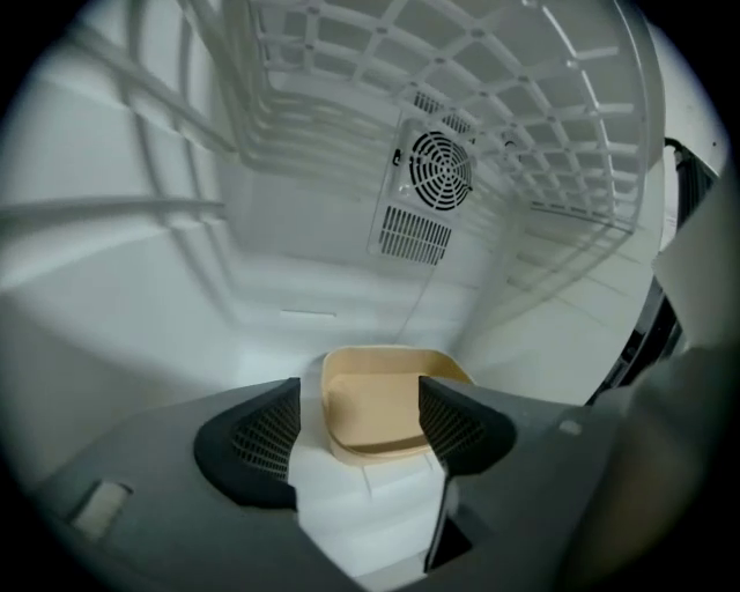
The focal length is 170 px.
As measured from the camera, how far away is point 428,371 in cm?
21.3

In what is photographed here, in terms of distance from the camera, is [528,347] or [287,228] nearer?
[287,228]

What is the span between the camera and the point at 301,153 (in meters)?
0.11

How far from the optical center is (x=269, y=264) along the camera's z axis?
0.14 m

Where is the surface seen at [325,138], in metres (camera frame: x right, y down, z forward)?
(-0.036, -0.130, 0.114)

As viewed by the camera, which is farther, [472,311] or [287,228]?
[472,311]

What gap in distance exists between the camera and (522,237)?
0.21 metres

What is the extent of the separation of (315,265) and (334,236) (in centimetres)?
3.3

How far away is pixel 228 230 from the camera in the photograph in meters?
0.12

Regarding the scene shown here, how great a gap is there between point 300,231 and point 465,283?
22.3cm

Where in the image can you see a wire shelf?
[463, 68]

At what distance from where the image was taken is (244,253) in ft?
0.44

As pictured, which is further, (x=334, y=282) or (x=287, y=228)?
(x=334, y=282)

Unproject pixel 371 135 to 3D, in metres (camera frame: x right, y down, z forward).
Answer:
(0.002, -0.141, 0.123)

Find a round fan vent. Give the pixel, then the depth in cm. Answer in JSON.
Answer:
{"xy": [441, 168], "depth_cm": 14.3}

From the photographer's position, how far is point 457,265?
0.21 metres

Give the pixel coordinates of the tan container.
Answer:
(376, 405)

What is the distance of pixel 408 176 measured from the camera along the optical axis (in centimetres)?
14.6

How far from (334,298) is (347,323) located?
3.6 centimetres

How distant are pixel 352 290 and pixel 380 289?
1.30 inches
